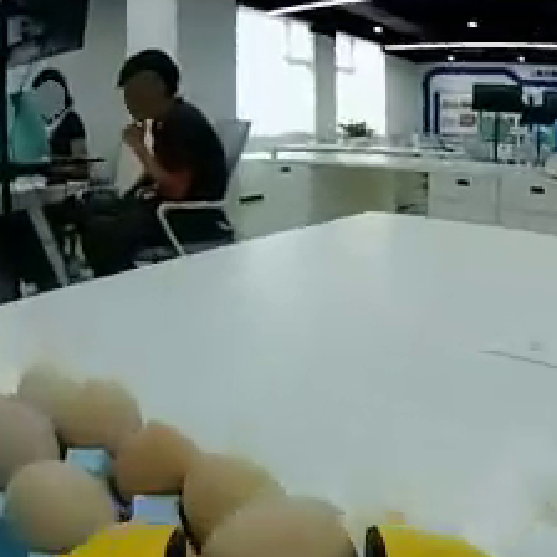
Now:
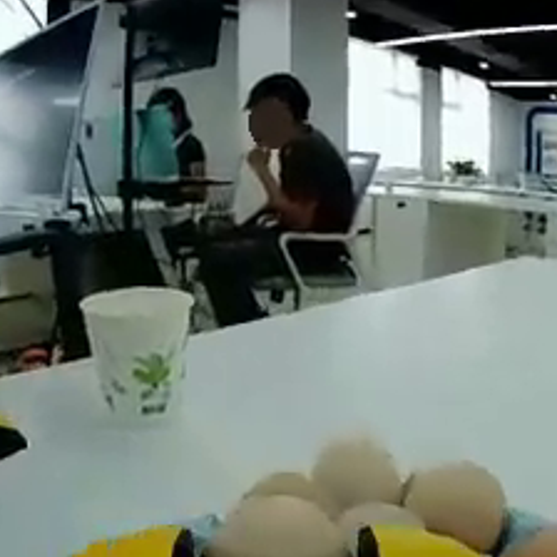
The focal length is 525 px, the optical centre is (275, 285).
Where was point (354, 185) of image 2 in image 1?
[226, 153]
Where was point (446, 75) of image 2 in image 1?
[340, 41]
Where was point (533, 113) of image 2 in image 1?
[430, 74]
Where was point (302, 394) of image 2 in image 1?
[83, 343]
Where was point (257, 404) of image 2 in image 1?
[42, 353]
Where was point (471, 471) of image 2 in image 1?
[103, 383]
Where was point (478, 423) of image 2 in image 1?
[223, 362]
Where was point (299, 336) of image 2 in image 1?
[105, 296]
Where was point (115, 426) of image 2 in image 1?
out of view
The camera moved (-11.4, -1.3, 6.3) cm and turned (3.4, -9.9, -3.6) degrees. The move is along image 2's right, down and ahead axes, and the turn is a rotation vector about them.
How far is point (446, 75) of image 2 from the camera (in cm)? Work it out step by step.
Same point in image 1: (340, 41)
Lens distortion: too large to triangulate
Depth by eye ≈ 558.8 cm
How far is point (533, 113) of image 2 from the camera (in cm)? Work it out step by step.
Same point in image 1: (430, 74)
Lens distortion: too large to triangulate
Depth by eye ≈ 594.4 cm
